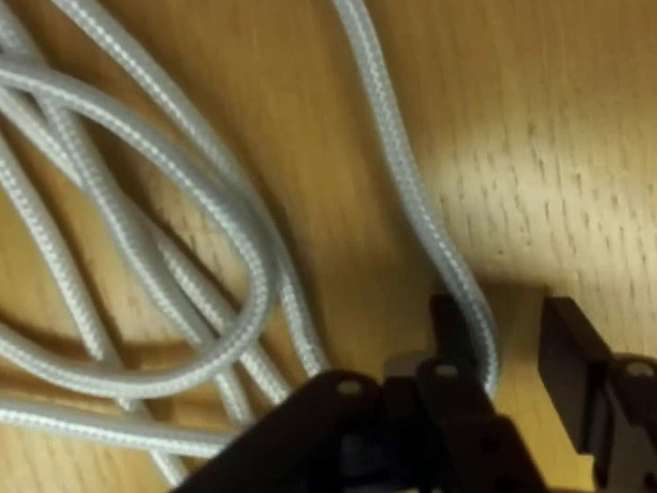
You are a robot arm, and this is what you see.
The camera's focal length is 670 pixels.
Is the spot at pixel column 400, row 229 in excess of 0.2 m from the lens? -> No.
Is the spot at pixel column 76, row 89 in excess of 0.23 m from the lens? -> No.
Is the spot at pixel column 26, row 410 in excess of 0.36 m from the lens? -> No.
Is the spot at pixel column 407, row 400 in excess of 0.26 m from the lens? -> No.
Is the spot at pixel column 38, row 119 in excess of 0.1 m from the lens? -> Yes.
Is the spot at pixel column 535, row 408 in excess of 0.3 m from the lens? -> No.
